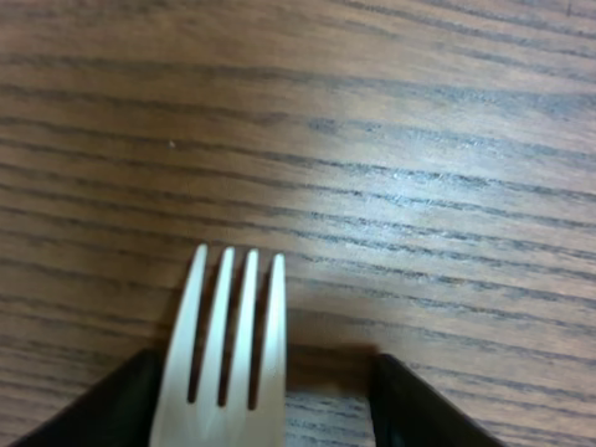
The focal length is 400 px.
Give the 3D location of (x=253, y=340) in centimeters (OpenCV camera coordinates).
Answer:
(-1.1, 2.8, 9.5)

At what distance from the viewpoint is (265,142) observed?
0.092m

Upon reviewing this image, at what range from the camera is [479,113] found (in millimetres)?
95

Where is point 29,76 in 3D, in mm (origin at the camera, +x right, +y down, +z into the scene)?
(-61, -33, 86)

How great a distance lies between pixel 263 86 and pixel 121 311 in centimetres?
6.3

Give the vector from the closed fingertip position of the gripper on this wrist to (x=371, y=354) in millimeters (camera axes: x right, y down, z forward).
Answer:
(26, -2, 5)

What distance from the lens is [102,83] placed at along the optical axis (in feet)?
0.288

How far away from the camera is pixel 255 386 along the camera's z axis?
92 mm

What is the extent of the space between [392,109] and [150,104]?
55 millimetres

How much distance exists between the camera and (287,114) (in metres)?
0.092

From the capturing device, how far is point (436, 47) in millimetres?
92

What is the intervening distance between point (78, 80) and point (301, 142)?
5.2 cm

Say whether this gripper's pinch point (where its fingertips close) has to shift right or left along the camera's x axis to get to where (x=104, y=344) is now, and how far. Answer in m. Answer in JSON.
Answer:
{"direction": "left", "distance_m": 0.039}

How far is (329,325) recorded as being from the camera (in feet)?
0.322

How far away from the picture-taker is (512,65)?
94 millimetres

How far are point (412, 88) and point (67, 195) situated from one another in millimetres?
83

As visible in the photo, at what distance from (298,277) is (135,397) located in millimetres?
43

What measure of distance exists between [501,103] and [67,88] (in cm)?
9.9

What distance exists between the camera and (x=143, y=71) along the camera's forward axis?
8.8 cm

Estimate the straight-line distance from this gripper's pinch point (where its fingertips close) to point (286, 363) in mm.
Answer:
6

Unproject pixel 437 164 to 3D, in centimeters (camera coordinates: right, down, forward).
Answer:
(3.2, -1.4, 9.5)

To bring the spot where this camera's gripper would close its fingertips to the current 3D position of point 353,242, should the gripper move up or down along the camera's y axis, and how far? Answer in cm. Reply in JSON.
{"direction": "up", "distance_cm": 2.9}
